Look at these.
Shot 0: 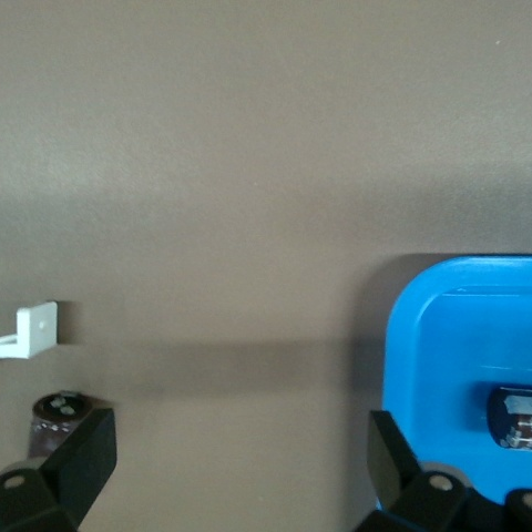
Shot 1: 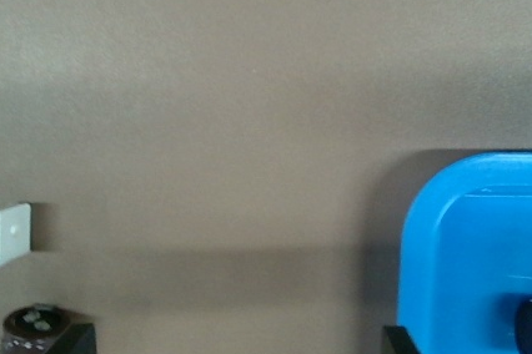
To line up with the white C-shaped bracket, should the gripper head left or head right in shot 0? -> left
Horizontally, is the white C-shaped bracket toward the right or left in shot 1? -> left
